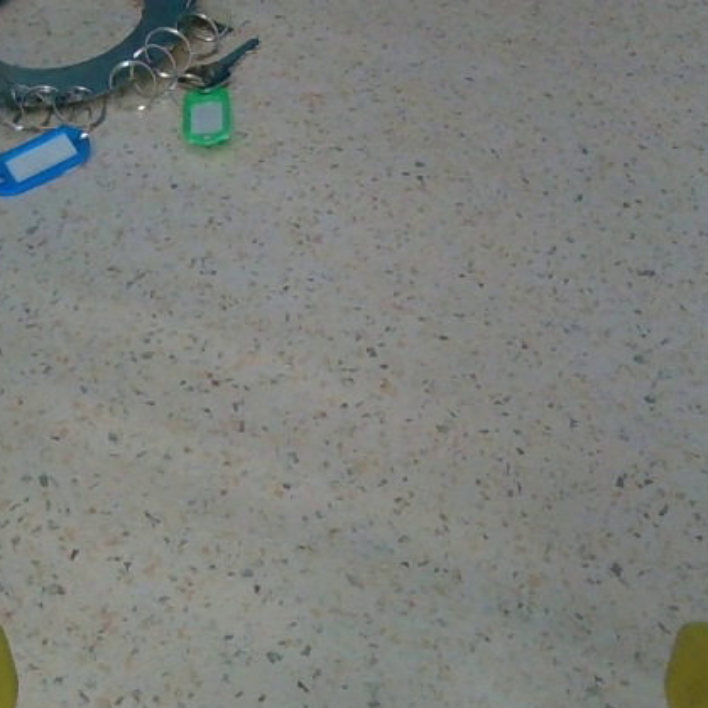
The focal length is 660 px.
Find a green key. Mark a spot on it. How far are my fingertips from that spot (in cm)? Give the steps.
Where the fingertips would meet: at (338, 658), depth ≈ 9.3 cm
Green key: at (203, 115), depth ≈ 30.8 cm
Forward = object depth - fingertip depth = 30.8 - 9.3 = 21.5 cm
Right of the fingertips ≈ -6.0 cm
Down from the fingertips ≈ -17.4 cm
Straight-line distance = sqrt(forward^2 + right^2 + down^2) = sqrt(21.5^2 + (-6.0)^2 + (-17.4)^2) = 28.3 cm
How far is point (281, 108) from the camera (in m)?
0.32
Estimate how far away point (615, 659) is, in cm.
19.5
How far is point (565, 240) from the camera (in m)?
0.28
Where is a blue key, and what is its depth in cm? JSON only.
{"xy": [41, 161], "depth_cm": 29.3}
